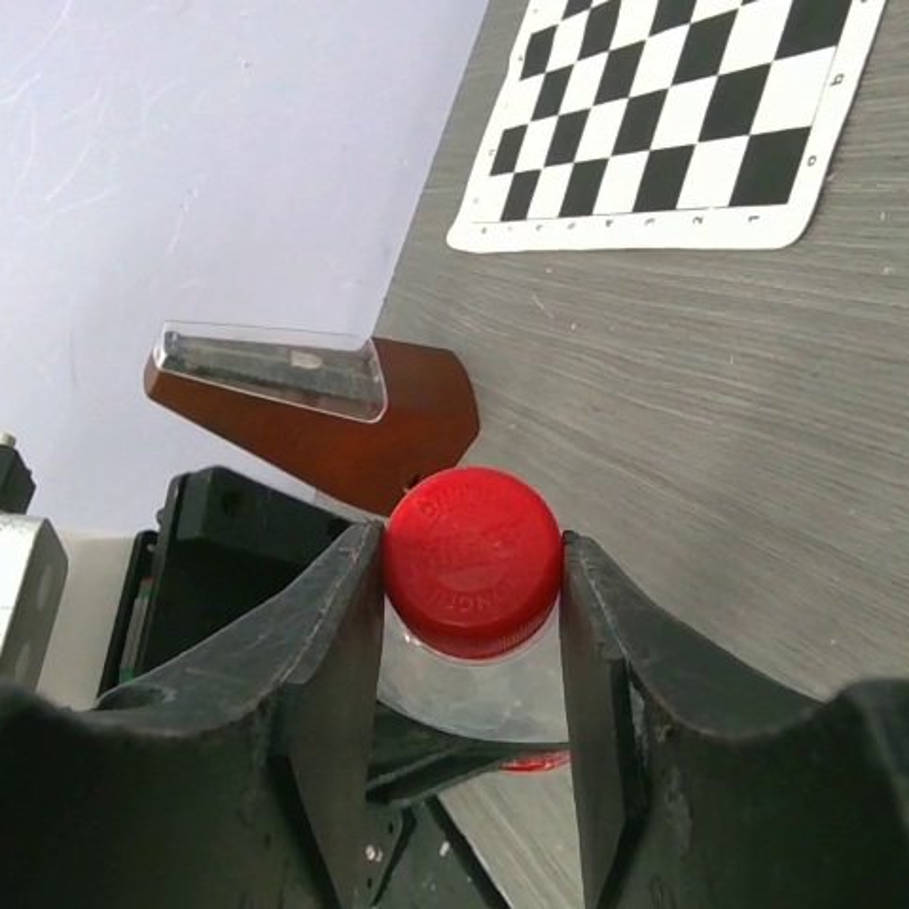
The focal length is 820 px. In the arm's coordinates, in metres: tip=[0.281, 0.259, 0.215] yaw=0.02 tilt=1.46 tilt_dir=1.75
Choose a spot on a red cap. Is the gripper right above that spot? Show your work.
Red cap: pixel (474, 534)
Spot straight below the gripper: (470, 549)
Gap right in the image ~ 0.011 m
Gap up in the image ~ -0.003 m
Image right, in the arm's axes = (cos(yaw), sin(yaw)) = (cos(0.02), sin(0.02)) = (1.000, 0.020)
Image up, in the arm's axes = (-sin(yaw), cos(yaw)) = (-0.020, 1.000)
Move = gap right * image right + gap up * image up = 0.011 * (1.000, 0.020) + (-0.003) * (-0.020, 1.000) = (0.011, -0.003) m
New position = tip + move = (0.281, 0.259) + (0.011, -0.003) = (0.292, 0.256) m
Distance to move = sqrt(0.011**2 + (-0.003)**2) = 0.011 m
Lined up (within 0.02 m)? 0.011 < 0.02, so yes
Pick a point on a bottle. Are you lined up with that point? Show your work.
Bottle: pixel (468, 680)
Spot straight below the gripper: (470, 549)
Gap right in the image ~ -0.059 m
Gap up in the image ~ -0.008 m
Image right, in the arm's axes = (cos(yaw), sin(yaw)) = (cos(0.02), sin(0.02)) = (1.000, 0.020)
Image up, in the arm's axes = (-sin(yaw), cos(yaw)) = (-0.020, 1.000)
Move = gap right * image right + gap up * image up = -0.059 * (1.000, 0.020) + (-0.008) * (-0.020, 1.000) = (-0.059, -0.009) m
New position = tip + move = (0.281, 0.259) + (-0.059, -0.009) = (0.222, 0.250) m
Distance to move = sqrt((-0.059)**2 + (-0.009)**2) = 0.060 m
Lined up (within 0.02 m)? 0.060 >= 0.02, so no
